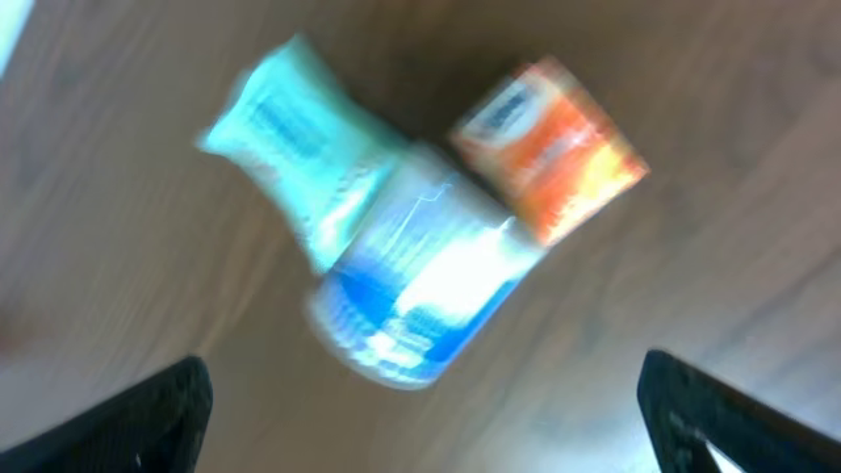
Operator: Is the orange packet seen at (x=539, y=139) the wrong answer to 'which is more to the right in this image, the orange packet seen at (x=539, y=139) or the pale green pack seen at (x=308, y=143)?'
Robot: no
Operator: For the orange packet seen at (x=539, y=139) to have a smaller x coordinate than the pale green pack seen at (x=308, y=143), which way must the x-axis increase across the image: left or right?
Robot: left
